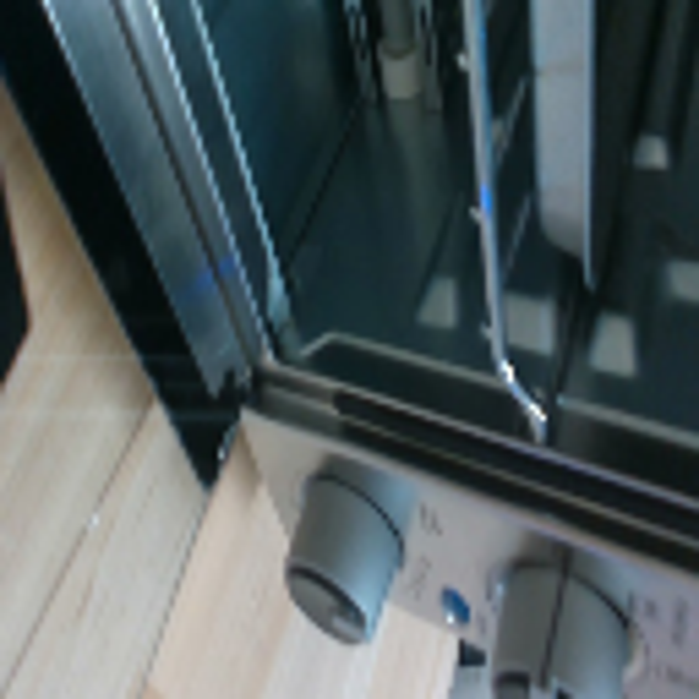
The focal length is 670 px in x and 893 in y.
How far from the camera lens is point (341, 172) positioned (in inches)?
8.70

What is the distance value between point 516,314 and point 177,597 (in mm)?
128

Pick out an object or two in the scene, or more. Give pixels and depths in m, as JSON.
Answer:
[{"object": "oven", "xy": [412, 193], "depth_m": 0.209}, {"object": "round knob", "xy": [341, 548], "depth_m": 0.189}]

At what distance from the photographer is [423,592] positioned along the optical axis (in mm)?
211

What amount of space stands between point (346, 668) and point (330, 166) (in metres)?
0.214

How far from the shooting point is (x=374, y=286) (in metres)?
0.195

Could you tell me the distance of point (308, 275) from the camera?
202mm

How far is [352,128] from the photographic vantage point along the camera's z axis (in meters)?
0.231

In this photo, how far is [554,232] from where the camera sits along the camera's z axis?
15.9 cm

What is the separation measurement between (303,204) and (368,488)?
0.073 meters

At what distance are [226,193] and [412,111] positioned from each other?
0.283 ft

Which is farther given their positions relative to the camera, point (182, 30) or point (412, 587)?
point (412, 587)

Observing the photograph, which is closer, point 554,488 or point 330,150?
point 554,488

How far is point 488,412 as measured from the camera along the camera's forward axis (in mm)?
169

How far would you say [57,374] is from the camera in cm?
17.1

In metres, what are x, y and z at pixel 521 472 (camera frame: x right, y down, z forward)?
(0.042, 0.023, 0.166)

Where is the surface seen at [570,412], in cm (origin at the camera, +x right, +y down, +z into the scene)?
(5.3, 1.2, 16.2)
